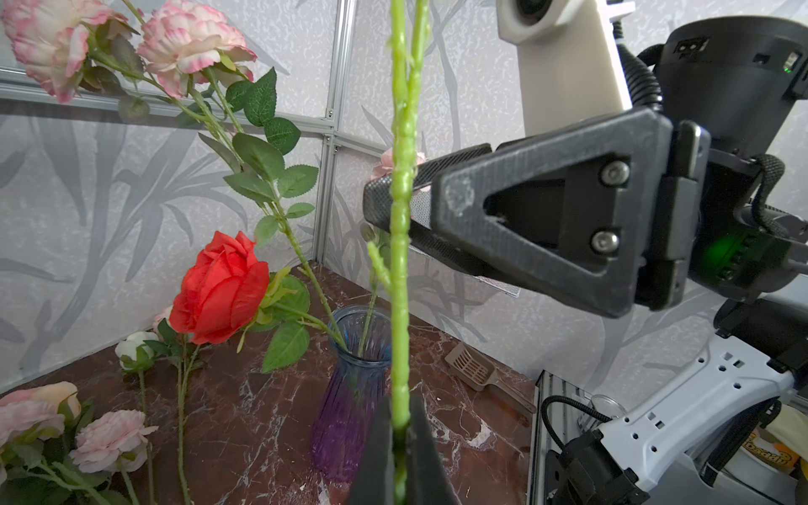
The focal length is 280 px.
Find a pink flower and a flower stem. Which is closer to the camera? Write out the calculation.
Pink flower: pixel (189, 35), depth: about 20.2 cm
Flower stem: pixel (150, 463), depth: about 36.4 cm
Depths: 20.2 < 36.4
Closer to the camera: pink flower
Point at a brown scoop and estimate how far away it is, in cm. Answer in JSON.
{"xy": [472, 367], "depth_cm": 65.6}
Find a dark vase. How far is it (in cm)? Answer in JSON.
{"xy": [354, 393], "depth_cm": 35.3}
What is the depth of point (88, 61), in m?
0.197
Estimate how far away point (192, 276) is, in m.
0.203
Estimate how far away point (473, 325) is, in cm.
76.5
